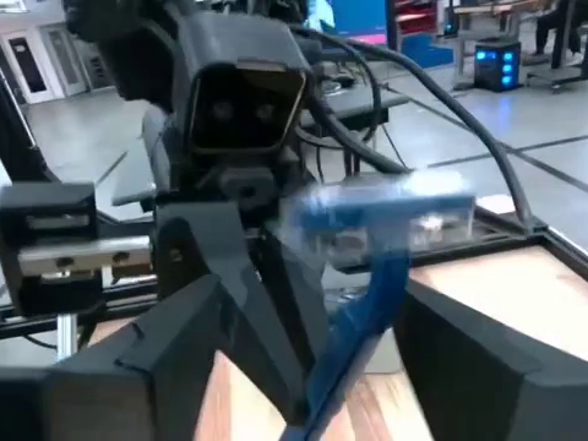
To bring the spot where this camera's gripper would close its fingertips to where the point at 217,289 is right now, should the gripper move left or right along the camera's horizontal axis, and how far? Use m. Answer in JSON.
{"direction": "left", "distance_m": 0.022}

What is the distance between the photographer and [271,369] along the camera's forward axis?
0.124 meters

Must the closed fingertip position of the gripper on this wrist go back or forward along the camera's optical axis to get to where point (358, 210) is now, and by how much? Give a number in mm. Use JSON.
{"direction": "back", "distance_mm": 31}

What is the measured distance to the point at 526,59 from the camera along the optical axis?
479.0cm

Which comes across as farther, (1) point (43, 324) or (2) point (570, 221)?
(2) point (570, 221)

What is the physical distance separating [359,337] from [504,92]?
5.117 meters

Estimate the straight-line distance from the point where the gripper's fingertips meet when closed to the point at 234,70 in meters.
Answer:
0.082

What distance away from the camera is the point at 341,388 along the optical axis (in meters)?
0.110

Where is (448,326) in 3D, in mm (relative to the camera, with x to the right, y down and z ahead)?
(29, 20, 78)

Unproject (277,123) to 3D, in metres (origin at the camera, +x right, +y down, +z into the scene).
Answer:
(-0.007, -0.041, 0.167)

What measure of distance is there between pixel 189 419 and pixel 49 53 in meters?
6.350

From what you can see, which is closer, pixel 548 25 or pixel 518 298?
pixel 518 298

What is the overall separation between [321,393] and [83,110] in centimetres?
622.1

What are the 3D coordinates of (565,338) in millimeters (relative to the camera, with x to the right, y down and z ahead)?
(318, 139, 483)

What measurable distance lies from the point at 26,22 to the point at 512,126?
5.754 metres

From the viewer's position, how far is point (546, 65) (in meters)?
4.618

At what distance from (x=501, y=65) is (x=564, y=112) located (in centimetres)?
108.2

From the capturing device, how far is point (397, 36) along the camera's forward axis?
2.668 ft

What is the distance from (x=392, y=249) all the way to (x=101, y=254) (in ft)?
0.372

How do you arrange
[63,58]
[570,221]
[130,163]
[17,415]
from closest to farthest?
1. [17,415]
2. [130,163]
3. [570,221]
4. [63,58]

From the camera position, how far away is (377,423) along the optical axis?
42.0 cm

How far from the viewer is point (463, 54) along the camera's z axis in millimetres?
5393

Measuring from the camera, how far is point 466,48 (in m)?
5.326

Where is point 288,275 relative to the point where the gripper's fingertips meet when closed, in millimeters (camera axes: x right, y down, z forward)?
(-6, 1, 38)

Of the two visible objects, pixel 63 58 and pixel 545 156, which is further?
pixel 63 58

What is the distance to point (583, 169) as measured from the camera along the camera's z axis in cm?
267.3

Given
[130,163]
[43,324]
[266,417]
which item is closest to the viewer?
[266,417]
